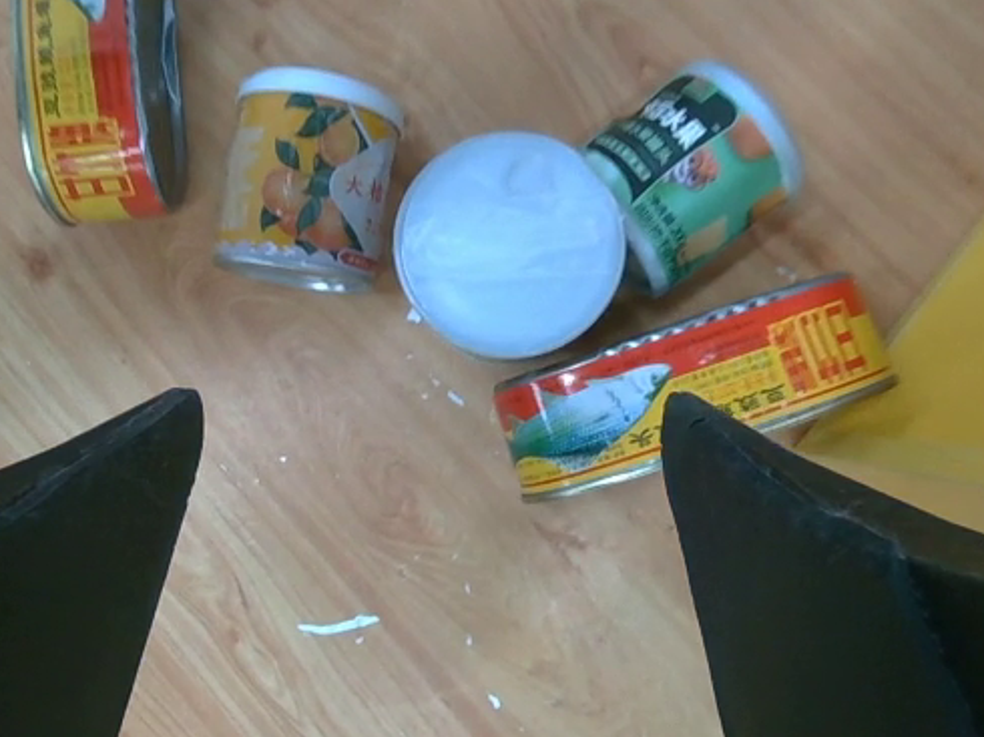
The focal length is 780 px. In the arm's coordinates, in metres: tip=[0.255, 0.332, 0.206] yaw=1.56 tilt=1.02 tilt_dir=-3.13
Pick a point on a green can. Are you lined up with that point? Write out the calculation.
Green can: at (705, 159)
Going straight down, the gripper lands at: (459, 422)
Offset right in the image: about 0.090 m
Offset up in the image: about 0.092 m
Image right, in the arm's axes = (cos(yaw), sin(yaw)) = (cos(1.56), sin(1.56)) = (0.011, 1.000)
Image up, in the arm's axes = (-sin(yaw), cos(yaw)) = (-1.000, 0.011)
Move = offset right * image right + offset up * image up = 0.090 * (0.011, 1.000) + 0.092 * (-1.000, 0.011) = (-0.091, 0.091) m
Target = tip + move = (0.255, 0.332) + (-0.091, 0.091) = (0.164, 0.423) m
Distance to move = sqrt((-0.091)^2 + 0.091^2) = 0.129 m
Lined up (within 0.02 m)? 0.129 >= 0.02, so no
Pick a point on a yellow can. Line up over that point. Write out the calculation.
Yellow can: at (314, 145)
Going straight down, the gripper lands at: (459, 422)
Offset right in the image: about -0.051 m
Offset up in the image: about 0.100 m
Image right, in the arm's axes = (cos(yaw), sin(yaw)) = (cos(1.56), sin(1.56)) = (0.011, 1.000)
Image up, in the arm's axes = (-sin(yaw), cos(yaw)) = (-1.000, 0.011)
Move = offset right * image right + offset up * image up = -0.051 * (0.011, 1.000) + 0.100 * (-1.000, 0.011) = (-0.101, -0.050) m
Target = tip + move = (0.255, 0.332) + (-0.101, -0.050) = (0.154, 0.282) m
Distance to move = sqrt((-0.101)^2 + (-0.050)^2) = 0.113 m
Already lined up (within 0.02 m)? 0.113 >= 0.02, so no
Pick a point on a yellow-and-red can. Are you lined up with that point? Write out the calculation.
Yellow-and-red can: at (792, 354)
Going straight down, the gripper lands at: (459, 422)
Offset right in the image: about 0.117 m
Offset up in the image: about 0.023 m
Image right, in the arm's axes = (cos(yaw), sin(yaw)) = (cos(1.56), sin(1.56)) = (0.011, 1.000)
Image up, in the arm's axes = (-sin(yaw), cos(yaw)) = (-1.000, 0.011)
Move = offset right * image right + offset up * image up = 0.117 * (0.011, 1.000) + 0.023 * (-1.000, 0.011) = (-0.022, 0.117) m
Target = tip + move = (0.255, 0.332) + (-0.022, 0.117) = (0.233, 0.449) m
Distance to move = sqrt((-0.022)^2 + 0.117^2) = 0.119 m
Lined up (within 0.02 m)? 0.119 >= 0.02, so no
